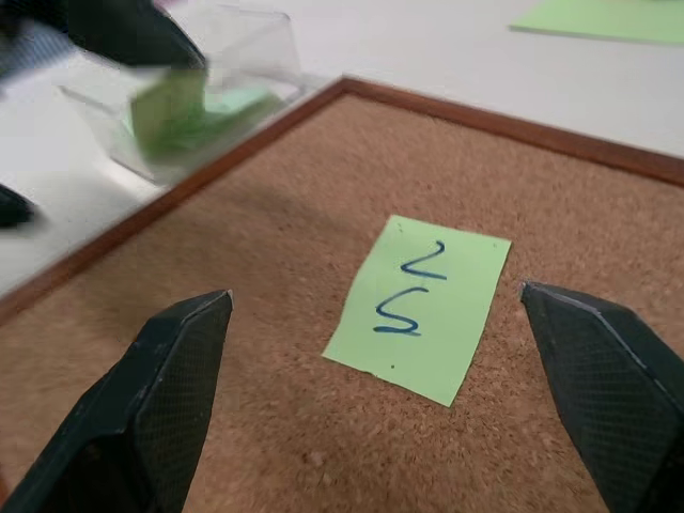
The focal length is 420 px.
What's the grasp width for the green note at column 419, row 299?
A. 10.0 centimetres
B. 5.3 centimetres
B

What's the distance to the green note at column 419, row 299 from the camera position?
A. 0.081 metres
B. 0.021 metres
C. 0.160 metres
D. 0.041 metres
C

